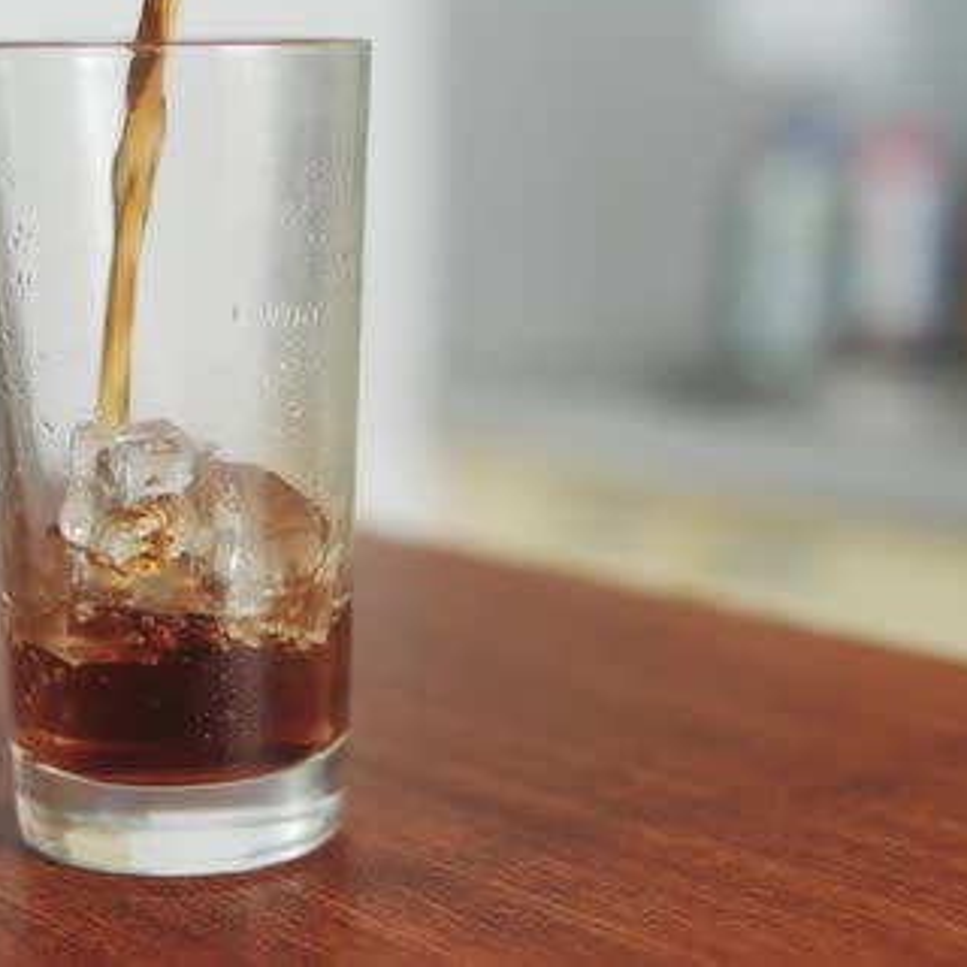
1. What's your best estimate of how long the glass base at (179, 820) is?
5.7 cm
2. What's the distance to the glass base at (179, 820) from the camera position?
61.6 cm
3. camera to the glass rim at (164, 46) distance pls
59.1 cm
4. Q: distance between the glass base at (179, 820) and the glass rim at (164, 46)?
13.8 cm
